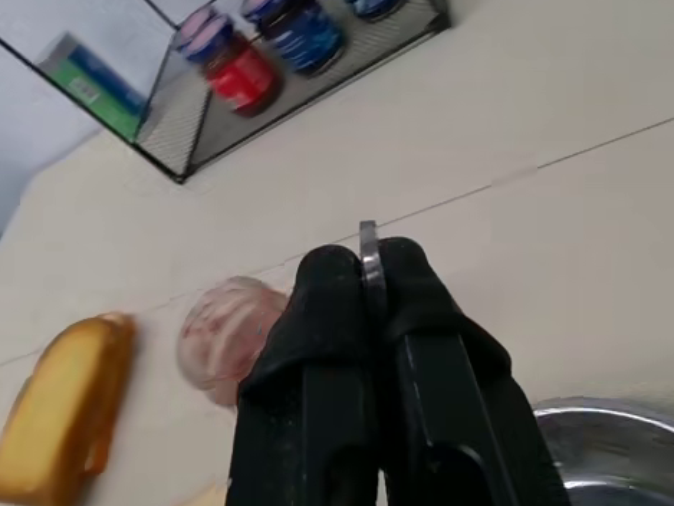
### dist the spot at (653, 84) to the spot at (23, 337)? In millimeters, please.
They're about 594 millimeters apart.

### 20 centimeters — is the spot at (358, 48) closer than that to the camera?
No.

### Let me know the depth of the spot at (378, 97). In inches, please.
That's 16.4 inches.

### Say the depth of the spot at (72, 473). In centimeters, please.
Depth: 36.1 centimeters.

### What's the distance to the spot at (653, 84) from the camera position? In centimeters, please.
That's 28.3 centimeters.

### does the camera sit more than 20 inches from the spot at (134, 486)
No.

